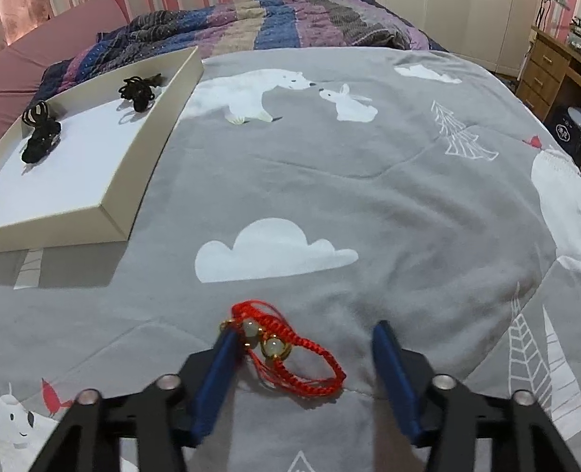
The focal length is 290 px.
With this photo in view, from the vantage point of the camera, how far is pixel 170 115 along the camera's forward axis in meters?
0.21

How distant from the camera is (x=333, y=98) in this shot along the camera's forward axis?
0.22 meters

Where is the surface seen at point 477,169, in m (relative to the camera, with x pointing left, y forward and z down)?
(-0.130, 0.170, -0.049)

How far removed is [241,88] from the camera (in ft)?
0.81

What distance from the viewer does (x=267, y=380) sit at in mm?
112

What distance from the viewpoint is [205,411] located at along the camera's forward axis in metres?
0.07

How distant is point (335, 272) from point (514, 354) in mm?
104

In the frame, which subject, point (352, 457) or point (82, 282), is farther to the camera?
point (82, 282)

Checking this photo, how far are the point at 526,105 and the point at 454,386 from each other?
7.896 ft

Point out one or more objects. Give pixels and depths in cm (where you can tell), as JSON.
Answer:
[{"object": "red woven bracelet", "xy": [299, 360]}, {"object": "tray", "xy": [116, 219], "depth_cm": 14.5}, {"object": "striped quilt", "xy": [280, 21], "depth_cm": 108.1}]

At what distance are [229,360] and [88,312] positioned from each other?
0.10 m

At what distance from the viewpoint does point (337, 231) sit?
0.15 metres

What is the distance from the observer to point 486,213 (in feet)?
0.49

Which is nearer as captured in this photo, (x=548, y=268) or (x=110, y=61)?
(x=548, y=268)

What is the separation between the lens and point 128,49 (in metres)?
1.18

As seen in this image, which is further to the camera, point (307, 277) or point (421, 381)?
point (307, 277)

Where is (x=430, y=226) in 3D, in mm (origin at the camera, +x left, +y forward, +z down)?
(-77, 147, -6)

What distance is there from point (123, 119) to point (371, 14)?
56.87 inches
